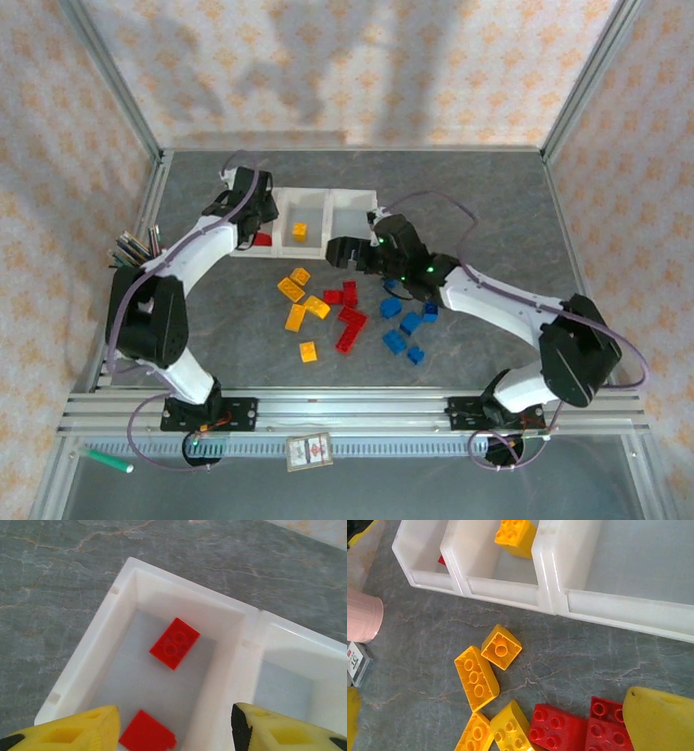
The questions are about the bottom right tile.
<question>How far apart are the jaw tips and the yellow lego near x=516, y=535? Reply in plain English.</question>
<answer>Roughly 214 millimetres.</answer>
